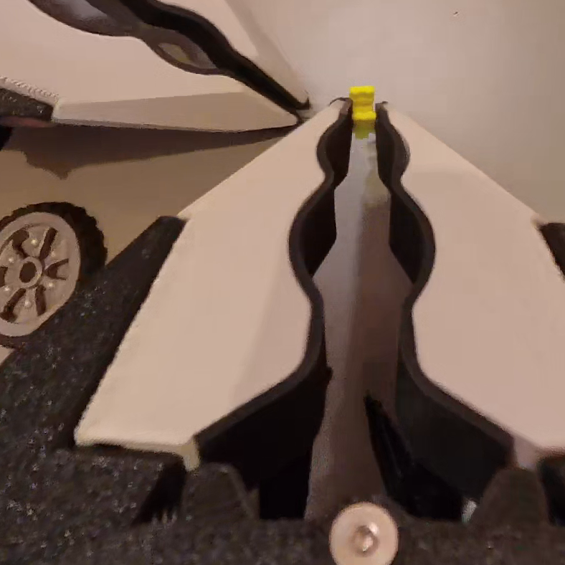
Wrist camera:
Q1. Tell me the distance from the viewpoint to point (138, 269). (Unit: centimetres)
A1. roughly 9.0 cm

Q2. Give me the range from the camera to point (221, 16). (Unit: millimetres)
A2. roughly 145 mm

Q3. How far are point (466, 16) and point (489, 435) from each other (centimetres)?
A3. roughly 13.2 cm

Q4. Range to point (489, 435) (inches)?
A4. roughly 2.7 in

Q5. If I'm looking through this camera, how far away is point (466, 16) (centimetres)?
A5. roughly 15.4 cm

